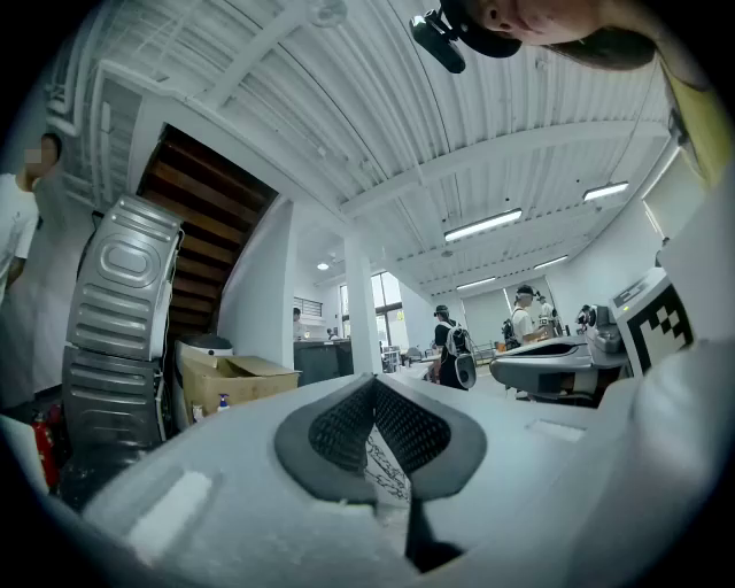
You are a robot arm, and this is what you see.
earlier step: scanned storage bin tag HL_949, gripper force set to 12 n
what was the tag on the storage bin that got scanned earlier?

HL_949

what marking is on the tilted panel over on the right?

a black and white blocky square marker

How far does the point at (223, 403) lie from the point of view of this shot in m?

0.5m

I want the one farther from the camera, the surface at (276, 377) or the surface at (285, 141).

the surface at (285, 141)

Looking at this photo, what's the depth of the surface at (348, 133) in m?

1.2m

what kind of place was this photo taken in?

it's a big white indoor workspace with a corrugated ceiling and strip lights.

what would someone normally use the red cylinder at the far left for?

it looks like a fire extinguisher, which is used to put out small fires.

Work out how far the surface at (236, 188) is from the camera's viewpoint. Use m.

1.3m

